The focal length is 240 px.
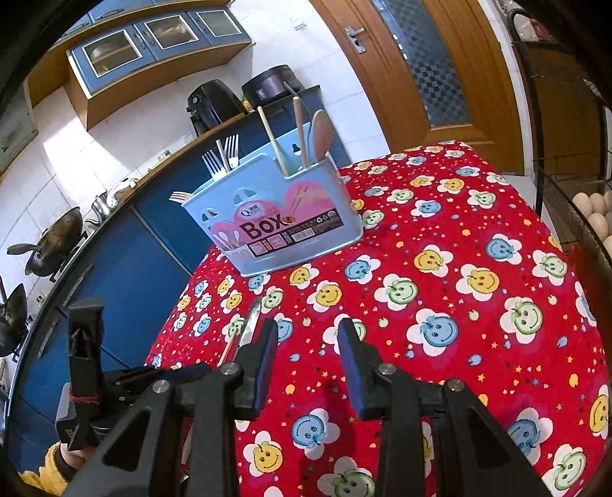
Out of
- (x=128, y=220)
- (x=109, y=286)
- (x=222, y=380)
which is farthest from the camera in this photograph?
(x=128, y=220)

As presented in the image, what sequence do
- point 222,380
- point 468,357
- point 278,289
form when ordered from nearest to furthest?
1. point 222,380
2. point 468,357
3. point 278,289

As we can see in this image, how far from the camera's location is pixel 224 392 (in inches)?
2.47

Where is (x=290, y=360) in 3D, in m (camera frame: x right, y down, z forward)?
(-0.014, 0.100, 0.193)

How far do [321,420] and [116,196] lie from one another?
0.727m

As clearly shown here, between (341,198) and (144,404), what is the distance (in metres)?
0.247

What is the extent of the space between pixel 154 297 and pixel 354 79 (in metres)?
1.462

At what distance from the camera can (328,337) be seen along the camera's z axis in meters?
0.193

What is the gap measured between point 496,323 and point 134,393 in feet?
1.058

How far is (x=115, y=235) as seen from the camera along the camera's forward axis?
0.510 metres

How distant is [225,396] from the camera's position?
0.062 meters

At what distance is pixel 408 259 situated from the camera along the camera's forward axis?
8.46 inches

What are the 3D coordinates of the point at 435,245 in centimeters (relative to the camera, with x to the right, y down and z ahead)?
(13.0, -0.5, 21.0)

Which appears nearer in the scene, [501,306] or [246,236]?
[501,306]

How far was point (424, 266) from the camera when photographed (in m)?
0.198

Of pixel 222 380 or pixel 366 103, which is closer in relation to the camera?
pixel 222 380

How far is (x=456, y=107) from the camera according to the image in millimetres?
921

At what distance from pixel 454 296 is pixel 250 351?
0.160m

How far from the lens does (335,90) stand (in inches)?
47.73

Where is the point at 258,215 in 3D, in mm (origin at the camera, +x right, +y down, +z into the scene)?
(-53, -37, 260)

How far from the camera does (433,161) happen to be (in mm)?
340

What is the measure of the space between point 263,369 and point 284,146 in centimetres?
25.7

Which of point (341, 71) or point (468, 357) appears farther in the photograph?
point (341, 71)
